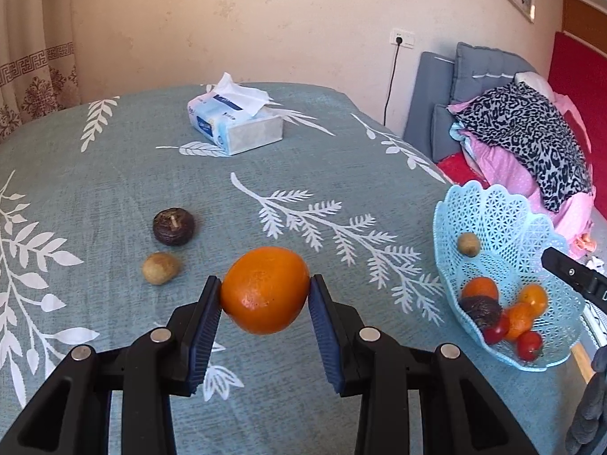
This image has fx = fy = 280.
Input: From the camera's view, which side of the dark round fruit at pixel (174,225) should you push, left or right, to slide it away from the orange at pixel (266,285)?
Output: right
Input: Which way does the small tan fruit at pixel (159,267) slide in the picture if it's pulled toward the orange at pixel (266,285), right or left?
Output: right
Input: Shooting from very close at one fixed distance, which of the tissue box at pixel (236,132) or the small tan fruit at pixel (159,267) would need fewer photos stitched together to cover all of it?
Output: the small tan fruit
